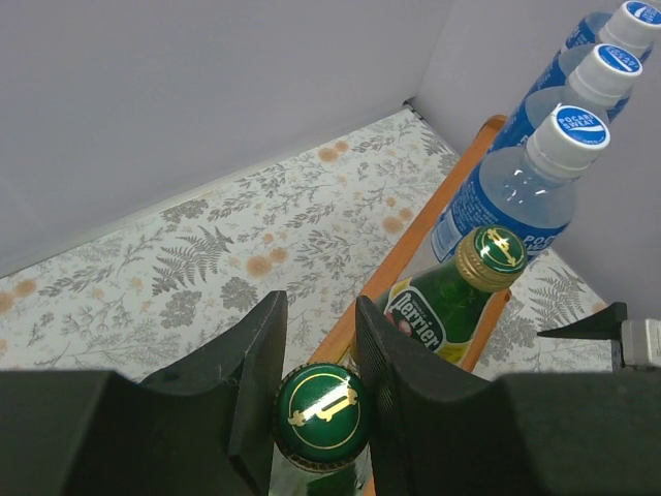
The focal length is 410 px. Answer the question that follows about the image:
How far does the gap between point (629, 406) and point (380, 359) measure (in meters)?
0.056

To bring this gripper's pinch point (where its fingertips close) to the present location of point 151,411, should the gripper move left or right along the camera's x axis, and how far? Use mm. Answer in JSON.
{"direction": "left", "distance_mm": 16}

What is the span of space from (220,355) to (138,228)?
0.670 meters

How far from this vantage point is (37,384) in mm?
33

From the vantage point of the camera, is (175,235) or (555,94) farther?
(175,235)

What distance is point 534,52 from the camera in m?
0.693

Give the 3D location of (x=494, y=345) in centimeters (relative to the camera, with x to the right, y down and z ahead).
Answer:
(28.4, 15.5, 66.6)

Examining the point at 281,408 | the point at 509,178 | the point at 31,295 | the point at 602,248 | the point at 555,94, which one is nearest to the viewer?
the point at 281,408

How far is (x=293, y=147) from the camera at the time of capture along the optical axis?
0.820 m

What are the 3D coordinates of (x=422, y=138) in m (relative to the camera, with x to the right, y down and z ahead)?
(0.222, -0.249, 0.893)

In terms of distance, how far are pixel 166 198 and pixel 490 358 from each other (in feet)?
2.021

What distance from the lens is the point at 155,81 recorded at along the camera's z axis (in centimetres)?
55.3

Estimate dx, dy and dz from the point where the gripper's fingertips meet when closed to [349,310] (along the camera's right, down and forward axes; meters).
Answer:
(0.025, 0.032, 0.198)

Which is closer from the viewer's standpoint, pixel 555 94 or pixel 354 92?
pixel 555 94

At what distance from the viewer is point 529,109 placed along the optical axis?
262 millimetres

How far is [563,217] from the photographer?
0.713 ft

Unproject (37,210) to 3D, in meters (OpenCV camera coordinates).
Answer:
(-0.427, -0.062, 0.600)

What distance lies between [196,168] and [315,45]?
29.4cm

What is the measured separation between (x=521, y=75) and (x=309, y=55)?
0.387 metres

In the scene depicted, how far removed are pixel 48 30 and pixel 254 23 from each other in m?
0.258

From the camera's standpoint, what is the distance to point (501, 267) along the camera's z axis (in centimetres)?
16.9

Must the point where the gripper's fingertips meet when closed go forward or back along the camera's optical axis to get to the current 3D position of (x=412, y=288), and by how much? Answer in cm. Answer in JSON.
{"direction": "forward", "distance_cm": 7.2}

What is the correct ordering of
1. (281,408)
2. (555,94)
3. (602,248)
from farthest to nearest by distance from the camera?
(602,248) > (555,94) > (281,408)

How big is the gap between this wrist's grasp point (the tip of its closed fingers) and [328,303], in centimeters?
52.1

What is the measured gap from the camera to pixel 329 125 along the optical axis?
85.0 cm

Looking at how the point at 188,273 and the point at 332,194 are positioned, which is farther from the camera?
the point at 332,194

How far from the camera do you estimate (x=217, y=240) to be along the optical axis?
697mm
